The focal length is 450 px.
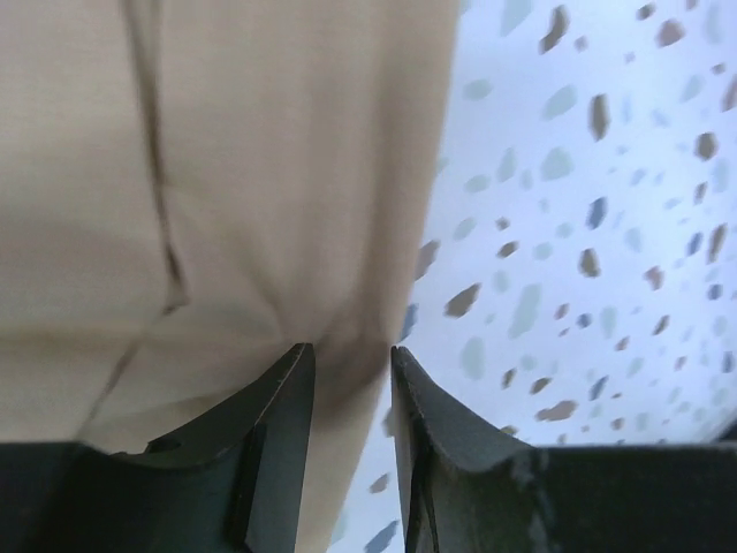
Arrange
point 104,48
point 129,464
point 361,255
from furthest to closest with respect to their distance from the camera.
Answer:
point 361,255 > point 104,48 > point 129,464

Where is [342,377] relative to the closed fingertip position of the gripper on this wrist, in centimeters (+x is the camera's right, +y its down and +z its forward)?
(-0.4, 1.2, 2.0)

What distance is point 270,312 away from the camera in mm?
149

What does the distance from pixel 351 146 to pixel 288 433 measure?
9.5 cm

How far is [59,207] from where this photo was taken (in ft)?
0.377

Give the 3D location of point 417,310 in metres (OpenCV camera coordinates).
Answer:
(0.017, 0.012, 0.183)

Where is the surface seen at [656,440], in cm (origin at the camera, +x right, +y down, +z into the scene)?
(19.6, 11.2, 30.9)

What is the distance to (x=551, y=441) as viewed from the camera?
0.248 meters

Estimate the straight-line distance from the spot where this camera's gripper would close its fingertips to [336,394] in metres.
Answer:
0.028

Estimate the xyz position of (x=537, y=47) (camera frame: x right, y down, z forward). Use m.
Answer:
(0.066, -0.095, 0.182)

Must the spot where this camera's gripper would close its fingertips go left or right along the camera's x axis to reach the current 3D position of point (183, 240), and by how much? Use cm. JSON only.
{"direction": "left", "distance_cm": 4.8}

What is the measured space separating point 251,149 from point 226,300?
4.7 centimetres

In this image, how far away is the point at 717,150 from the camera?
26.4cm

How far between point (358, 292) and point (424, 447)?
0.307 ft

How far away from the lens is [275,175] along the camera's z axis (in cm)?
14.1

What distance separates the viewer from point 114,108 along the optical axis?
4.59 inches

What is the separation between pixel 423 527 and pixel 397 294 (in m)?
0.112

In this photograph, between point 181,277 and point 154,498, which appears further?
point 181,277

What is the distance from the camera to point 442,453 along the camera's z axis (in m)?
0.065

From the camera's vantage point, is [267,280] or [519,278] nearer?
[267,280]

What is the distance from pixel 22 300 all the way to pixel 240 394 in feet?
0.218

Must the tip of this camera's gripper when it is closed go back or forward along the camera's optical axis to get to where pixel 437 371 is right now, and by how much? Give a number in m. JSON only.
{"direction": "forward", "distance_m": 0.047}

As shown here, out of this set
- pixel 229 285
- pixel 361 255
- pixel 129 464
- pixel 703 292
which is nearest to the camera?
pixel 129 464

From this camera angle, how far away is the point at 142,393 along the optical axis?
13.5 centimetres

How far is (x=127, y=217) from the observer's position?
0.123 meters

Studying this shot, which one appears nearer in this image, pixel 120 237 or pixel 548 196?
pixel 120 237

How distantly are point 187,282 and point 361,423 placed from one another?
86 millimetres
